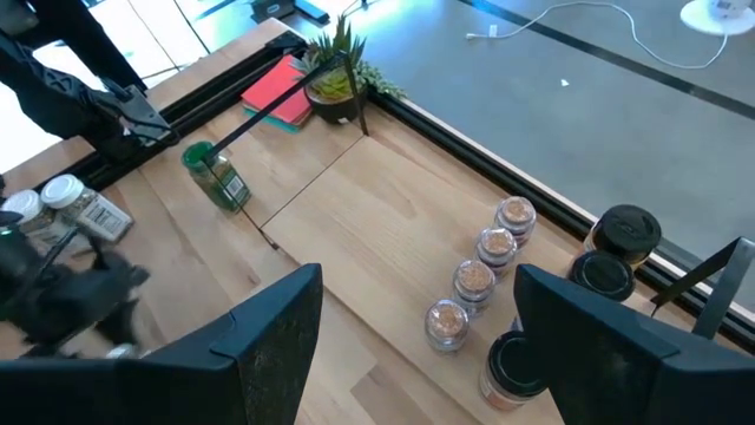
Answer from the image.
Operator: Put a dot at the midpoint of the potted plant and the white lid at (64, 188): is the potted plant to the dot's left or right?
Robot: right
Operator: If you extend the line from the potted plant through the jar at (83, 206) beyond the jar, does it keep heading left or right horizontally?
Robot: left
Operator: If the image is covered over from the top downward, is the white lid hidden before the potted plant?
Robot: no
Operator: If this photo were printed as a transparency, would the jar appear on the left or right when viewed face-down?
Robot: right
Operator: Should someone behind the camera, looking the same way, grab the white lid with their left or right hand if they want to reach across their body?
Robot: right
